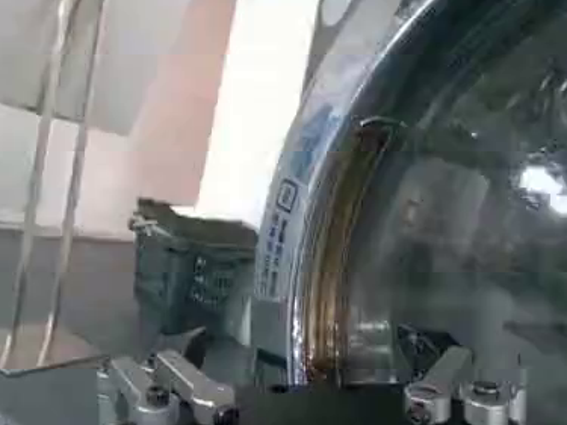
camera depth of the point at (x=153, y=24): 1.46 m
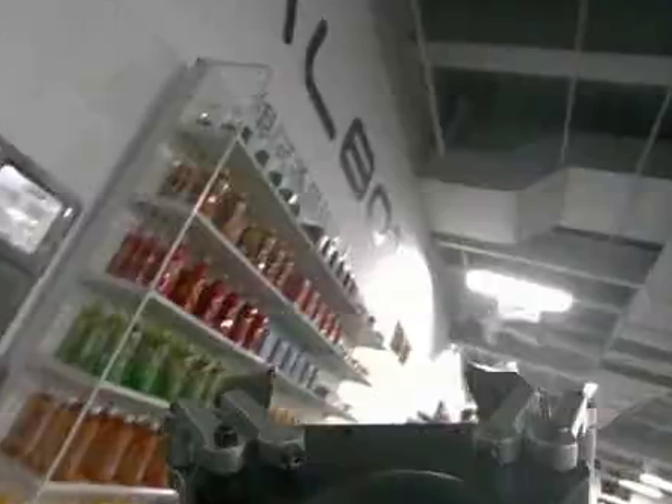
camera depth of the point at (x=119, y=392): 1.66 m
